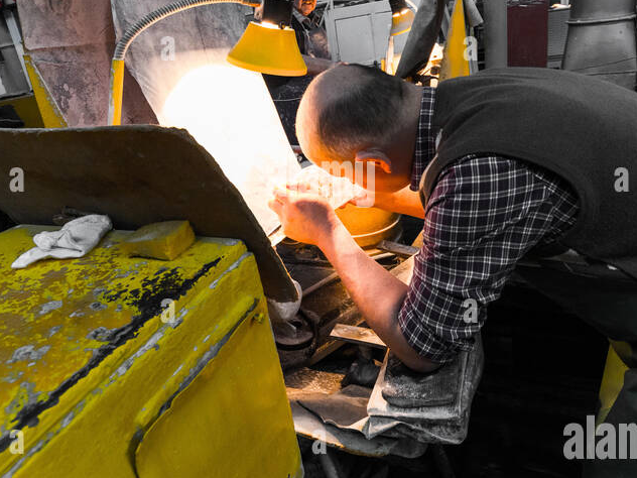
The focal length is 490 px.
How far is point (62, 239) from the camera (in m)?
1.015
